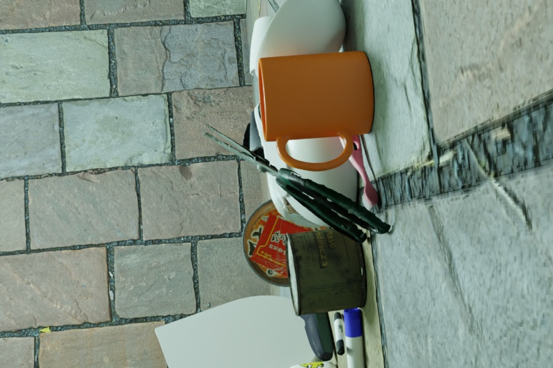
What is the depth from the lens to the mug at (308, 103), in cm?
58.5
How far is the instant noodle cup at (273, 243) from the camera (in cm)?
93.5
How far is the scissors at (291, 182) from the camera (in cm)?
61.3
